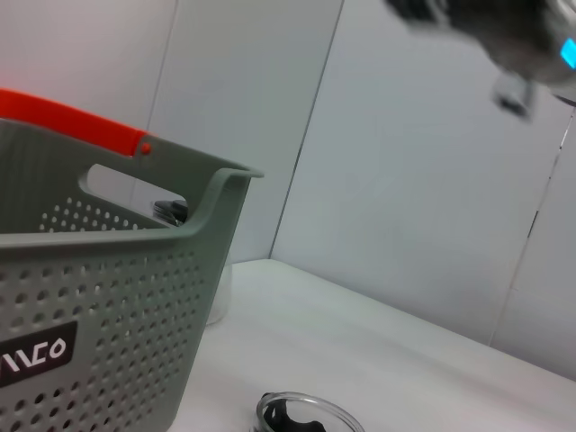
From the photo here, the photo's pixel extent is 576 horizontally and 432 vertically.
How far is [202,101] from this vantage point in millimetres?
692

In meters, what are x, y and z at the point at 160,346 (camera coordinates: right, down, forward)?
(-0.072, 0.074, 0.324)

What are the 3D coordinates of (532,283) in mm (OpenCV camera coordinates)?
(372, 94, 823)

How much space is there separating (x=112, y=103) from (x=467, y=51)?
0.552 metres

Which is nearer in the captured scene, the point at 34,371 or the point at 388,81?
the point at 34,371

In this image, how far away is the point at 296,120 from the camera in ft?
3.027

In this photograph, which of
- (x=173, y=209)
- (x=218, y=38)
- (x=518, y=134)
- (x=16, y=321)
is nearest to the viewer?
(x=16, y=321)

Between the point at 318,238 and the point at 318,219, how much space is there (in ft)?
0.109

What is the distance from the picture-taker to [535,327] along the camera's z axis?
82.3 centimetres

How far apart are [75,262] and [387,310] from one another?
69.6 centimetres

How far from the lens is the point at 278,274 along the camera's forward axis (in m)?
0.905

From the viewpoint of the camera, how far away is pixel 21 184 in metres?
0.468

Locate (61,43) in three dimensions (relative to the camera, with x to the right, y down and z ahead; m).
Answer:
(-0.198, -0.159, 0.498)

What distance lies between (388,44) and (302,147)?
8.62 inches

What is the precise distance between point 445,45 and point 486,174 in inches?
8.29

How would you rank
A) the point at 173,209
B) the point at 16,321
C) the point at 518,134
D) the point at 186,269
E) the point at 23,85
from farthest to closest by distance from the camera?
the point at 518,134 > the point at 173,209 > the point at 23,85 > the point at 186,269 > the point at 16,321

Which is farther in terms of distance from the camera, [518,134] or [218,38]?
[518,134]

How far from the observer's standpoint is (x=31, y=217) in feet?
1.551

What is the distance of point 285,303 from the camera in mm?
756

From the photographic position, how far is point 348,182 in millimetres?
933

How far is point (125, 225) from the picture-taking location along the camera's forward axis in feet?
1.454

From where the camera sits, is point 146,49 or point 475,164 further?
point 475,164

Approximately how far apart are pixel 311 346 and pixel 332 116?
1.479 ft
